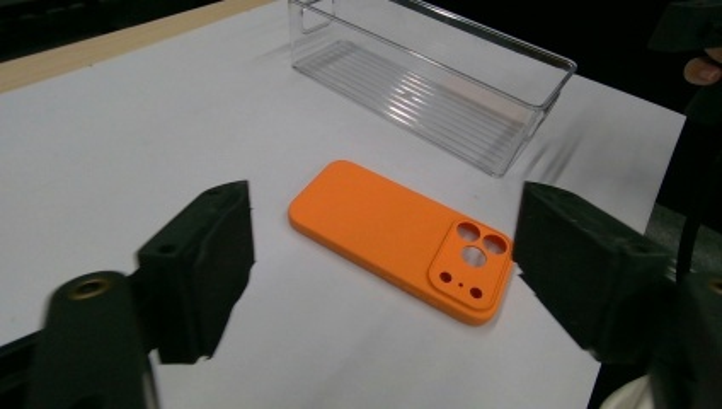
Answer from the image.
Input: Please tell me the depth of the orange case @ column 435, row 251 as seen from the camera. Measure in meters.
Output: Estimated at 0.249 meters.
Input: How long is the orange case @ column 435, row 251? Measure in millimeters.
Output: Somewhere around 152 millimeters.
